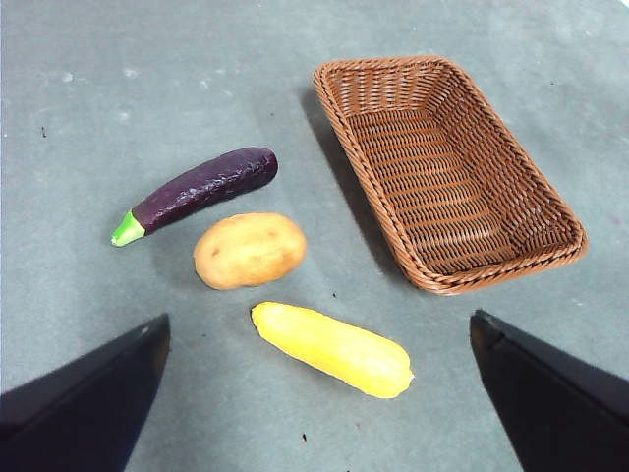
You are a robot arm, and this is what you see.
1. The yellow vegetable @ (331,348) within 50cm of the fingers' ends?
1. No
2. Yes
2.
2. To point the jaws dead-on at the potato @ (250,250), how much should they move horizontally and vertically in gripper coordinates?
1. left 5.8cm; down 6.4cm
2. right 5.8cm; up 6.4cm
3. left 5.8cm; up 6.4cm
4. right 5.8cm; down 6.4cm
1.
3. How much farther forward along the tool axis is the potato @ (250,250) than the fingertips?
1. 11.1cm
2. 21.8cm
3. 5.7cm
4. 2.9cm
2.
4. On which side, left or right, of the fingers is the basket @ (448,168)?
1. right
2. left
1.
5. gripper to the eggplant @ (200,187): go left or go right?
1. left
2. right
1.
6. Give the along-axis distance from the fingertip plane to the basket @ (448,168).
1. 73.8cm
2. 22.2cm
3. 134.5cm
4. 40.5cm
4.
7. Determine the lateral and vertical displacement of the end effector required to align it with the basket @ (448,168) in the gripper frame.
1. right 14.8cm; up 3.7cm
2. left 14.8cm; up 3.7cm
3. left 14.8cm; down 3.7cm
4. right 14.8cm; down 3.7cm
4.
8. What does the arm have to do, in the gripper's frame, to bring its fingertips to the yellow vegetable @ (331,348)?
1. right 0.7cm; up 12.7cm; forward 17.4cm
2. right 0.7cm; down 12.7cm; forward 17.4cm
2.
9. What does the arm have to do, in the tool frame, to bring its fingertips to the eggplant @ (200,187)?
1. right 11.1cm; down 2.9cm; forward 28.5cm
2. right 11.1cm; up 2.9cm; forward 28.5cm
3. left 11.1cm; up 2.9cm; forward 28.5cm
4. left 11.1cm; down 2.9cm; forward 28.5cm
4.
